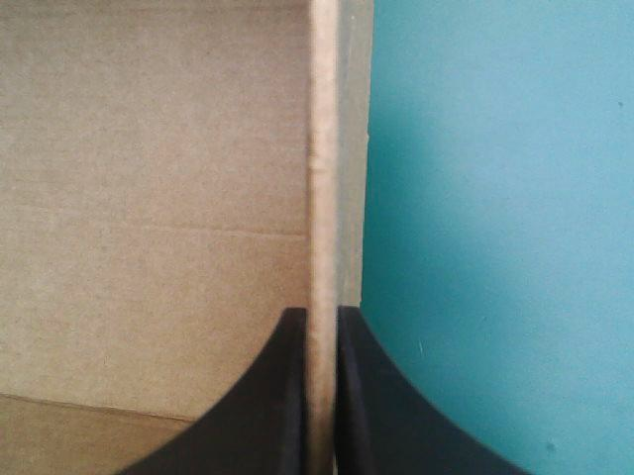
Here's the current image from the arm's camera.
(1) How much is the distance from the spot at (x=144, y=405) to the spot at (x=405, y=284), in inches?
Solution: I get 5.7 in.
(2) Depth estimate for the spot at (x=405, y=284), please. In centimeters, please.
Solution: I'd estimate 26.8 cm.
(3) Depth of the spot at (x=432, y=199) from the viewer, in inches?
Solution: Roughly 10.4 in.
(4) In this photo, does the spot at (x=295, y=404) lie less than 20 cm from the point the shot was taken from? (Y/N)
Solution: Y
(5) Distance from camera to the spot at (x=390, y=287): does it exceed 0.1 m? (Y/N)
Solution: Y
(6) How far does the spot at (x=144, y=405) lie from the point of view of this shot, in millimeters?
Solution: Depth: 188 mm.
